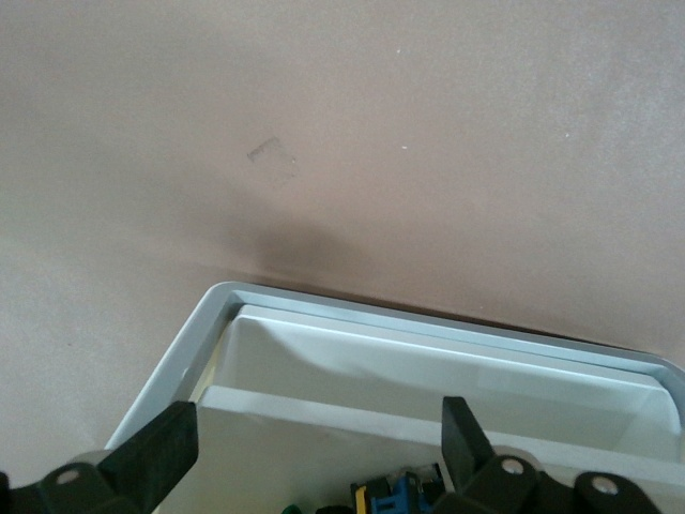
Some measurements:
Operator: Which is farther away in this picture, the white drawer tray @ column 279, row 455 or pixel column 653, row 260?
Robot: pixel column 653, row 260
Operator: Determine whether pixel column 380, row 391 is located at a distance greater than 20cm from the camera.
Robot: yes
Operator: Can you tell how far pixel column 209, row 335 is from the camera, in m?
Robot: approx. 0.20m
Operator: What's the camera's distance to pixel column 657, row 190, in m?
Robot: approx. 0.21m
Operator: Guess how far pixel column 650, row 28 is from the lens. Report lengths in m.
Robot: approx. 0.18m
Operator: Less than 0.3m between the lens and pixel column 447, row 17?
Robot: yes
